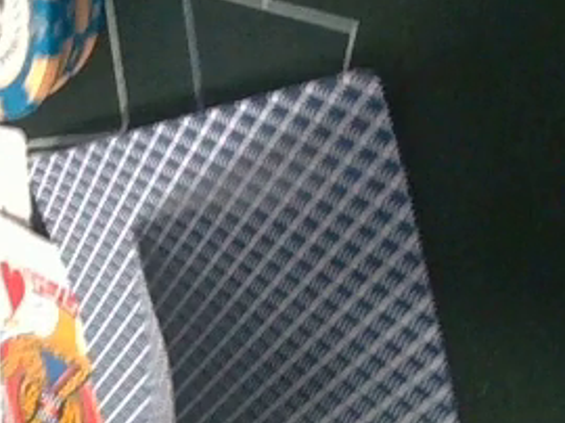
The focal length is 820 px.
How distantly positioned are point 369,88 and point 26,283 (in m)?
0.103

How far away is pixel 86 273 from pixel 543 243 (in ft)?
0.296

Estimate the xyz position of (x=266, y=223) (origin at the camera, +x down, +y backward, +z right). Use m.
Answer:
(0.002, -0.125, -0.003)

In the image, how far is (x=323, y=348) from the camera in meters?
0.124

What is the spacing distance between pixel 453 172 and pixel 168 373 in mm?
61

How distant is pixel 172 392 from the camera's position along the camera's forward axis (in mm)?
141

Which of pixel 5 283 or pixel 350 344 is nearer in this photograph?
pixel 350 344

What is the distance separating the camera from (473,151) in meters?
0.107

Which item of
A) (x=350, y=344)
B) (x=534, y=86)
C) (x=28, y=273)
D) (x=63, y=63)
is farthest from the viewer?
(x=28, y=273)

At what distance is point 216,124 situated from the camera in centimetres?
12.8

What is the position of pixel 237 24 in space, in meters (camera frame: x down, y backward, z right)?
(-0.029, -0.128, -0.007)

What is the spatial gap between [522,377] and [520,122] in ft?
0.106

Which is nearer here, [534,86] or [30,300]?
[534,86]

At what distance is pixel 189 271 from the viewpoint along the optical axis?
13.6cm

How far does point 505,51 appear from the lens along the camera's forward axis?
102mm

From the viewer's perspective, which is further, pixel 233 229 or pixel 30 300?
pixel 30 300

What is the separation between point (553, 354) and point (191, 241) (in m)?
0.057

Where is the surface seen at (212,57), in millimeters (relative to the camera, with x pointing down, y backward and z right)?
(-25, -133, -12)

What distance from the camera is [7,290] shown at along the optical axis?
18.8 centimetres

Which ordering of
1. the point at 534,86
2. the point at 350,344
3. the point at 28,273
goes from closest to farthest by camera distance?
the point at 534,86, the point at 350,344, the point at 28,273

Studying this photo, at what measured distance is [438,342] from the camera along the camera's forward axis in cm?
11.4

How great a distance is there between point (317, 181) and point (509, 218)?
0.088 ft

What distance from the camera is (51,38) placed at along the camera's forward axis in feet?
0.453
